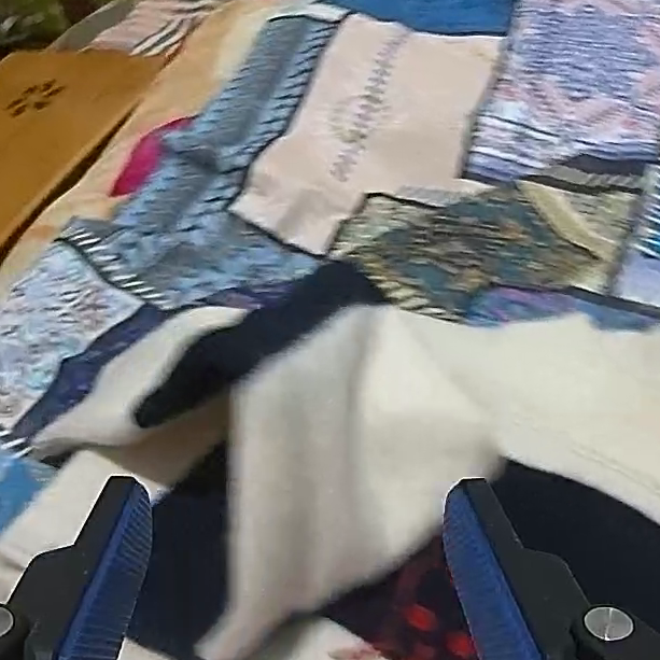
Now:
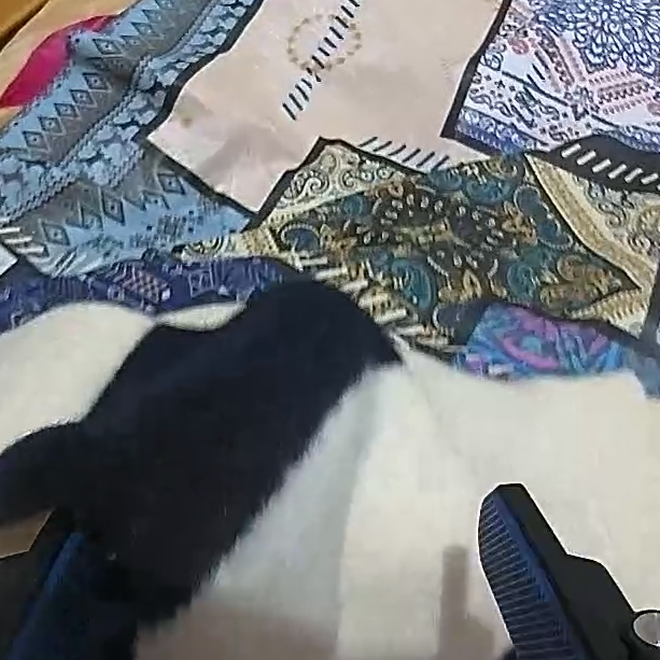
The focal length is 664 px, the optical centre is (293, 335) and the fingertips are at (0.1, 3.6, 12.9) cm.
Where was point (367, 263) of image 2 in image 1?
[398, 272]
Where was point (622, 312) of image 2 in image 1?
[589, 279]
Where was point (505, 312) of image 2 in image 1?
[499, 292]
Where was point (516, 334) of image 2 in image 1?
[506, 305]
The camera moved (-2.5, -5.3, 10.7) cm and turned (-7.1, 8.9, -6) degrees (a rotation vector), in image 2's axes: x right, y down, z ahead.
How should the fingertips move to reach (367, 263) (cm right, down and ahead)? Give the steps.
Same point in image 1: (398, 272)
Lens distortion: small
With the camera's turn undone = (398, 272) rotated by (7.1, -8.9, 6) degrees = (305, 195)
Disparity in y = 195 - 263 = -68 px
Pixels from centre = 195 - 335 = -140 px
Depth = (focal length · move down - pixels from centre · move ahead) / disparity = (664 · (-5.3) - (-140) · 10.7) / (-68) = (-3519.2 - (-1498)) / (-68) = -2021.2 / (-68) = 29.7 cm
Right of the camera = (x - centre x) · depth / focal length = (367 - 293) · 29.7 / 664 = 3.3 cm
Down from the camera = (y - centre y) · depth / focal length = (263 - 335) · 29.7 / 664 = -3.2 cm
Offset = (right, down, depth) - fingertips = (3.3, -3.2, 29.7) - (0.1, 3.6, 12.9) = (3.2, -6.8, 16.8) cm
Between the fingers? no
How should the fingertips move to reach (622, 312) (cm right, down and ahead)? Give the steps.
Same point in image 1: (589, 279)
Lens distortion: large, but it mostly cancels out here
With the camera's turn undone = (589, 279) rotated by (7.1, -8.9, 6) degrees = (484, 225)
Disparity in x = 484 - 622 = -138 px
Pixels from centre = 484 - 293 = 191 px
Depth = (focal length · move right - pixels from centre · move ahead) / disparity = (664 · (-2.5) - 191 · 10.7) / (-138) = (-1660 - 2043.7) / (-138) = -3703.7 / (-138) = 26.8 cm
Right of the camera ≈ 14.6 cm
Down from the camera ≈ -1.0 cm
Offset = (right, down, depth) - fingertips = (14.6, -1.0, 26.8) - (0.1, 3.6, 12.9) = (14.5, -4.6, 13.9) cm
Between the fingers? no
